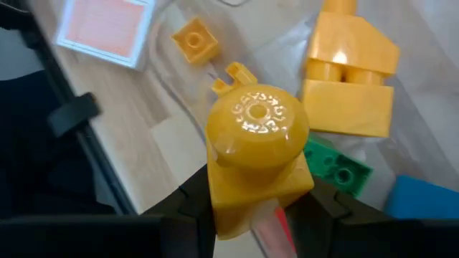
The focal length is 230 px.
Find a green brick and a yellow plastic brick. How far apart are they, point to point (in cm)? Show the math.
Green brick: at (340, 170), depth: about 18.5 cm
Yellow plastic brick: at (196, 42), depth: about 20.9 cm
Gap across the image: about 16.2 cm
Depth gap = 20.9 - 18.5 = 2.4 cm
Straight-line distance = sqrt(gap across the image^2 + depth gap^2) = sqrt(16.2^2 + 2.4^2) = 16.4 cm
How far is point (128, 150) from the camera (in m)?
0.240
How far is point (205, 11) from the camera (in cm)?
22.8
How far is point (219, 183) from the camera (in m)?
0.072
